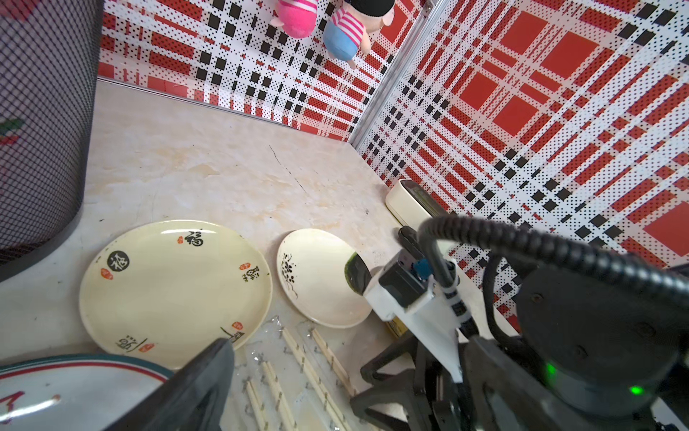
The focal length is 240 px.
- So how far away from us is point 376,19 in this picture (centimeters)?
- About 51.6cm.
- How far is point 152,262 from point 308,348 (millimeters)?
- About 176mm apart.
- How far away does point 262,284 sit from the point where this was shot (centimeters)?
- 27.7cm or so.
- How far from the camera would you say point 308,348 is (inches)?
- Maybe 10.4in.
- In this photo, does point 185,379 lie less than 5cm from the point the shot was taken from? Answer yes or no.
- No
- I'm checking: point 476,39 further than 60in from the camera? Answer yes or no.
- No
